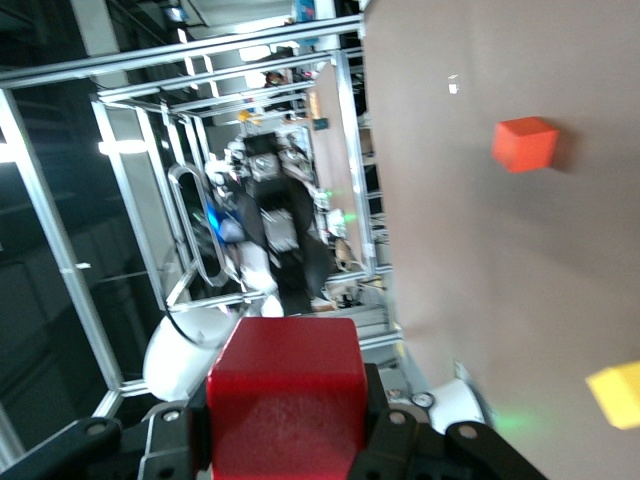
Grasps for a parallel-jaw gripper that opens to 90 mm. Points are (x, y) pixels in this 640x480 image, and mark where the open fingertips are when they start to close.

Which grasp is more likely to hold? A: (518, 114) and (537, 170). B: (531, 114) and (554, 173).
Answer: A

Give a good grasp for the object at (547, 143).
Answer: [[517, 116], [534, 172]]

